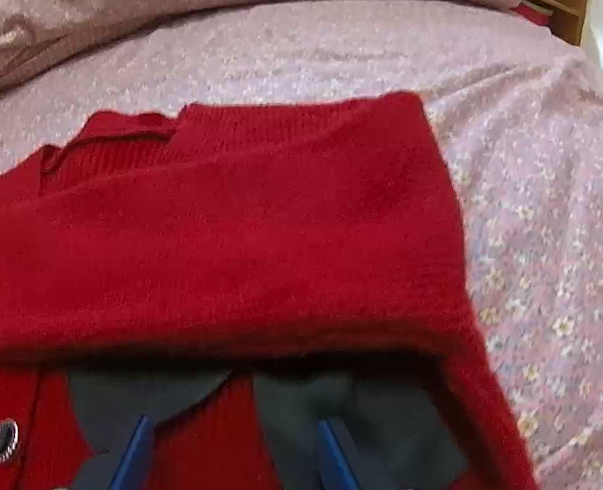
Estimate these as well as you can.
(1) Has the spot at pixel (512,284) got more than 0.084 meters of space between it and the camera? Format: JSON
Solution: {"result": true}
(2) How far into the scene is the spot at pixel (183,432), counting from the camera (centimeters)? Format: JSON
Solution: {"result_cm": 12.2}
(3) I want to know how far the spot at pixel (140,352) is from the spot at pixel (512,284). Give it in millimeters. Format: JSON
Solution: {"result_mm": 168}
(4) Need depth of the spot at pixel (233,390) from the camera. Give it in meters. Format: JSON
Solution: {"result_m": 0.131}
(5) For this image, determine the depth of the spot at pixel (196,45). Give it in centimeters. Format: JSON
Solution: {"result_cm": 41.8}
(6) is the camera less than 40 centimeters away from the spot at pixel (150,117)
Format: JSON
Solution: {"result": true}
